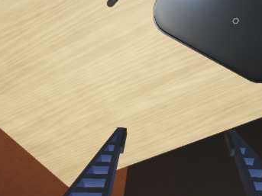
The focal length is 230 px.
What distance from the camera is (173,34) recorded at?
1.247ft

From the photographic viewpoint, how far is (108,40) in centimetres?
40.5

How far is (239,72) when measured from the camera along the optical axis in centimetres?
40.6

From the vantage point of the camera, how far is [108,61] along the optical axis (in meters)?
0.430

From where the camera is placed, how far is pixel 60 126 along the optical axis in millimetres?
540

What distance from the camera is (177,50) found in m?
0.400

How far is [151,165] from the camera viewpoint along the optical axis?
0.930m
